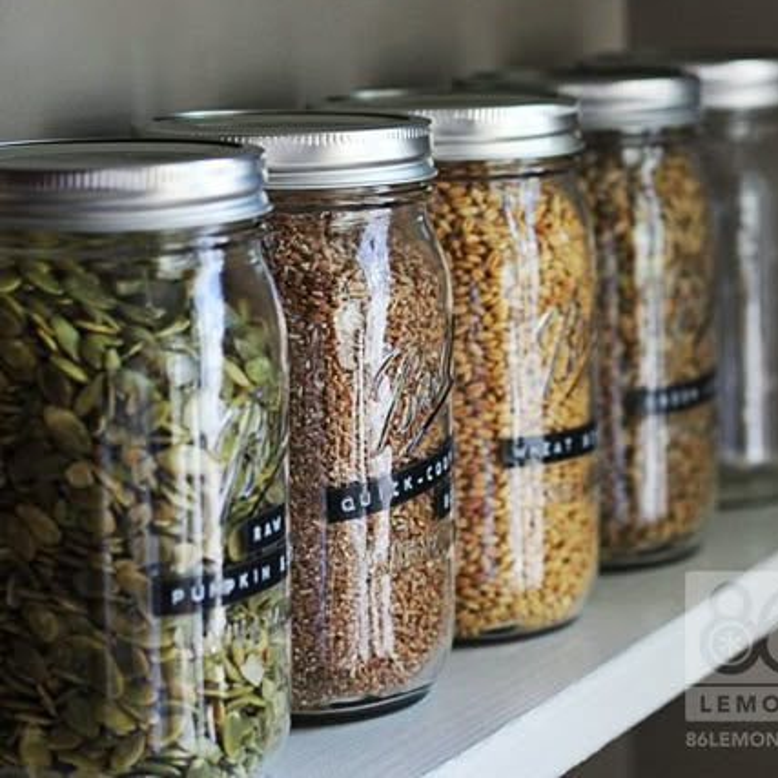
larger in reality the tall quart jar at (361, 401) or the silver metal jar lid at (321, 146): The tall quart jar.
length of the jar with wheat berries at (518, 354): 172 mm.
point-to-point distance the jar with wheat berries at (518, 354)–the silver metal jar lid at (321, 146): 126 mm.
